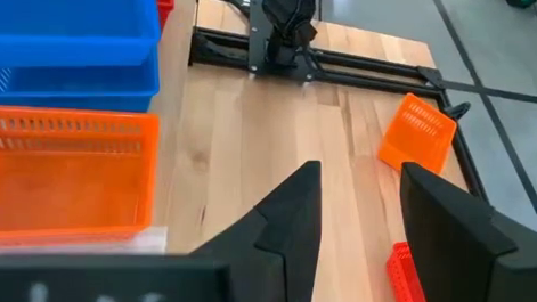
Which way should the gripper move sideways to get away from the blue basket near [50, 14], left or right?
Right
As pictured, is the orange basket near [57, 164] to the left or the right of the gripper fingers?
Left
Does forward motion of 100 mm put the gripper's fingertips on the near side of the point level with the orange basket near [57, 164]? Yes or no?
Yes
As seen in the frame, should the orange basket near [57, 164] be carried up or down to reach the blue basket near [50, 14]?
Up
